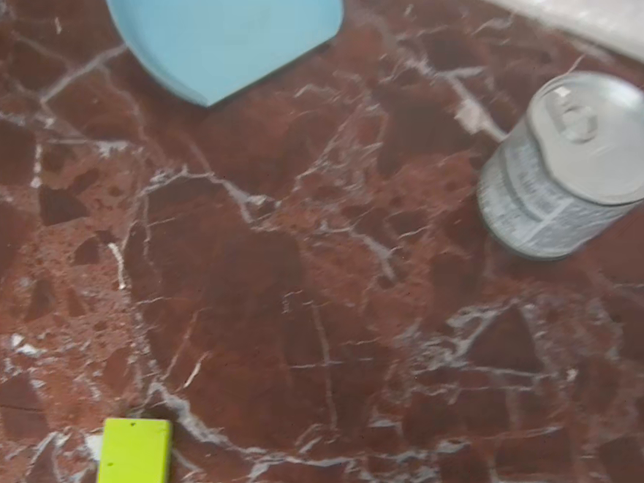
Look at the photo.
1. How far would I have to move to get from point <125, 199> to point <540, 324> in a straight line? Give it in centimeters.
25.0
2. Need depth of point <436, 137> from the camera. Give it in centimeters.
33.9
3. Distance of point <335, 330> from the lens? Give it in centimeters.
27.2
4. Point <69, 107>: more than 10 cm from the lens or not?
yes
5. So how far away from us is point <381, 382> in this picture? Give it in centimeters.
26.4
6. Camera-to-point <336, 435> range? Give it in centimeters.
24.7
